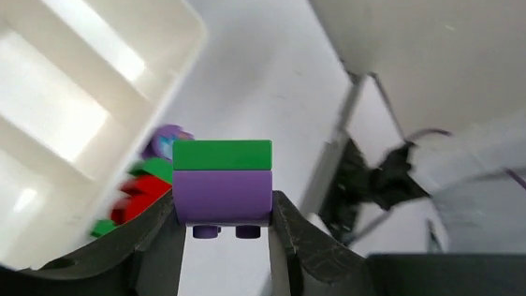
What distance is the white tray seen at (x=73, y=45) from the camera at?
Approximately 29.3 centimetres.
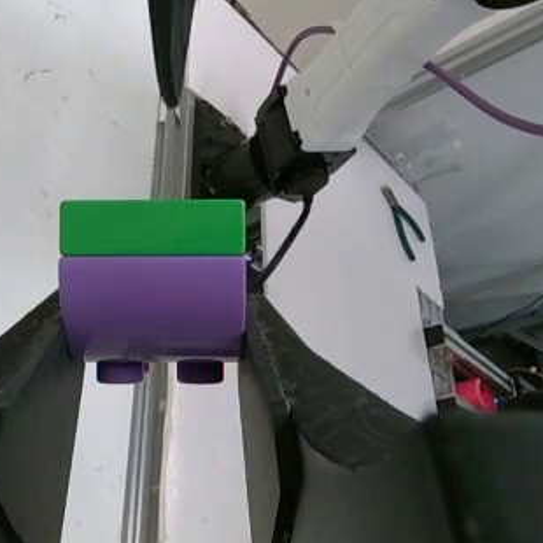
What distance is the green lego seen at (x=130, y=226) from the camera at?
Approximately 11.6 centimetres.
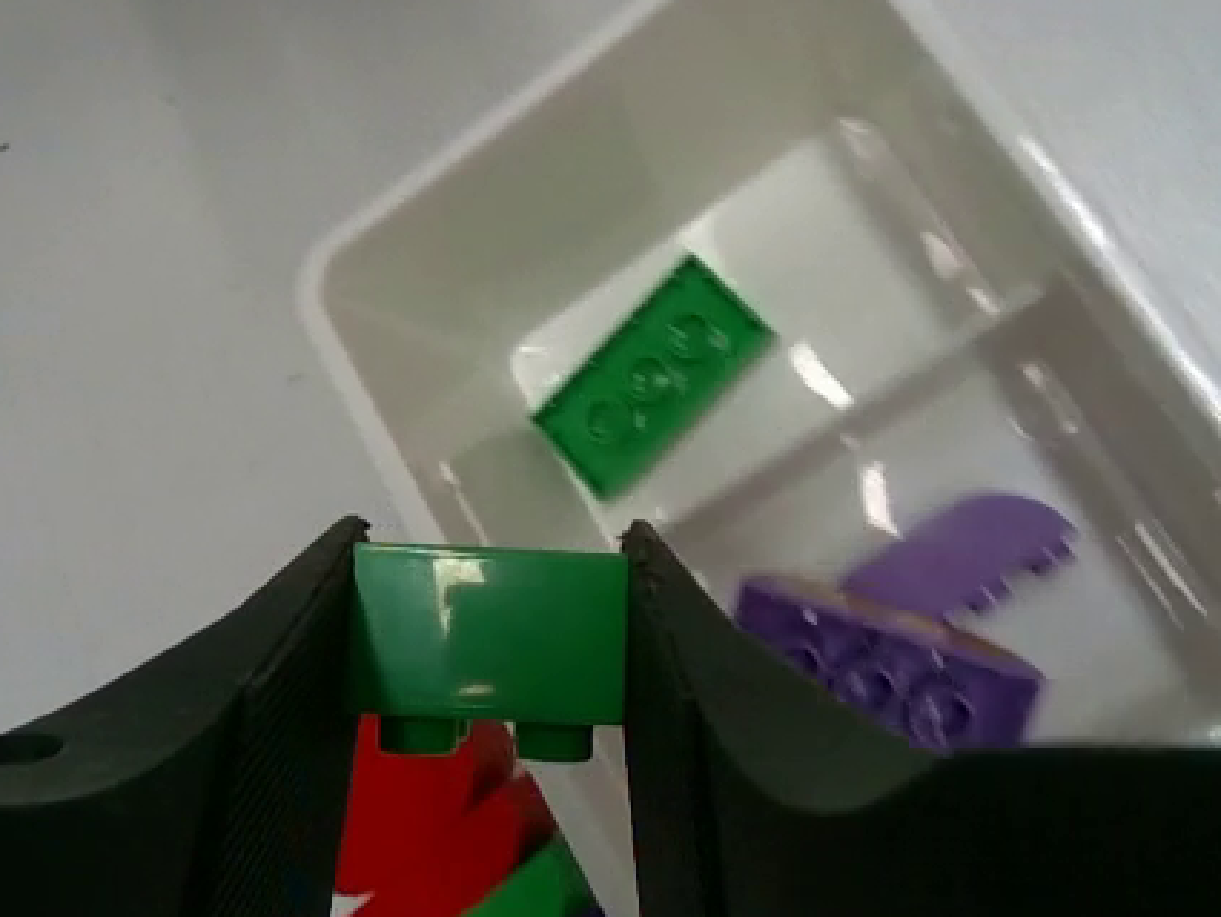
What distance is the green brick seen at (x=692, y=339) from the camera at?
Approximately 30.0 centimetres.
